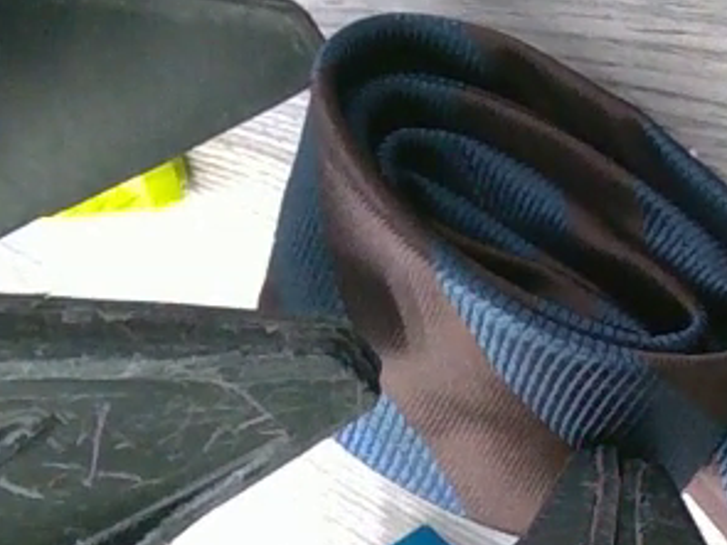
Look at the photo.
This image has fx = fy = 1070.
From where this photo was taken, how far away is the spot at (299, 442)? In centimeters, please.
13.7 cm
From where this photo was taken, how far away is the spot at (659, 208)? In centimeters, please.
14.6 cm
From where this photo was taken, how far away is the spot at (235, 274)? In centimeters, please.
27.9 cm
